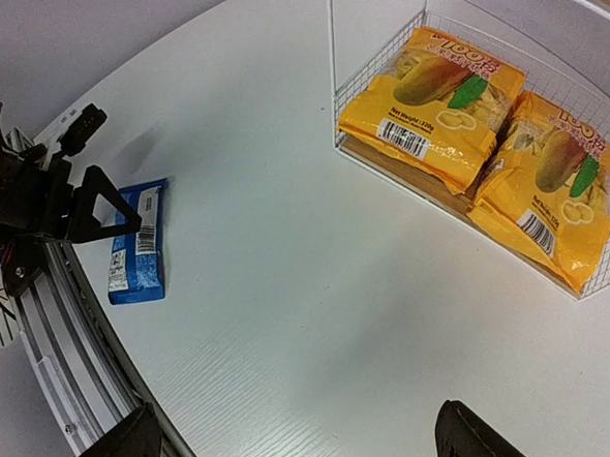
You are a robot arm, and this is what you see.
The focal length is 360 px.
* **hand lateral shift for the wooden board located at (415, 180):** Right by 5 inches
* **gripper tip distance to the blue candy packet located at (134, 269):** 11 inches
* **tool tip to the wooden board located at (415, 180) along axis:** 10 inches
